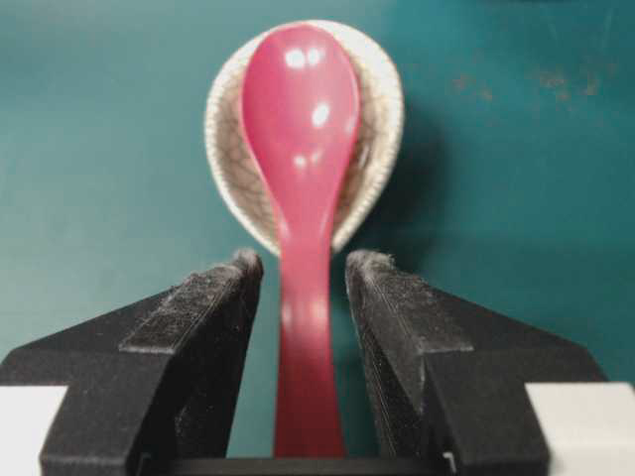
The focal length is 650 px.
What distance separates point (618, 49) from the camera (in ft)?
0.748

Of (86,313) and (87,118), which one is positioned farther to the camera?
(87,118)

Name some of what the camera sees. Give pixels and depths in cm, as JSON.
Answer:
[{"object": "speckled dish", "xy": [382, 129], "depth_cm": 19.4}]

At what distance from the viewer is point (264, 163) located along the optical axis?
0.633 feet

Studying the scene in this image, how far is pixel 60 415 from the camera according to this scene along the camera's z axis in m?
0.076

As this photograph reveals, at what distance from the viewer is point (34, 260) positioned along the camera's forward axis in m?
0.218

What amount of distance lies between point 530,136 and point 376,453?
0.379 feet

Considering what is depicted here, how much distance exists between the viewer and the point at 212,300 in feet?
0.386

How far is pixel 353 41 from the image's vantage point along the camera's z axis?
20.7 centimetres

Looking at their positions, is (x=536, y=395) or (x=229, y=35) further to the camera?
(x=229, y=35)

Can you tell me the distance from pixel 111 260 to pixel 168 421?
13.6 centimetres

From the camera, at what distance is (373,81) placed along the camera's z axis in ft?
0.660

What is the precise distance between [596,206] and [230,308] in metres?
0.130

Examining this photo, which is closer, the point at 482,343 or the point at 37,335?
the point at 482,343

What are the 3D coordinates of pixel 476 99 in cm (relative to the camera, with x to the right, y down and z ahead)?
(5.7, -5.2, 22.5)

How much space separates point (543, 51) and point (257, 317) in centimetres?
14.1

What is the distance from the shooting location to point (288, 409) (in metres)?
0.144

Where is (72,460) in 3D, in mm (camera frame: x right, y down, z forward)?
(-28, 25, 76)
